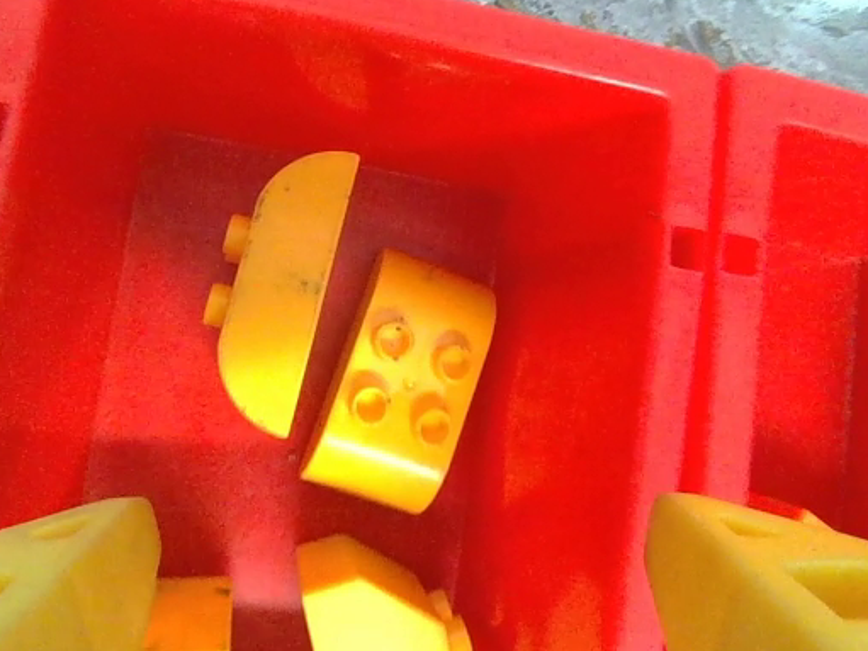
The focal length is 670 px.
From the end effector fingertips to the red tray near (28,216) it is 7.3 centimetres.
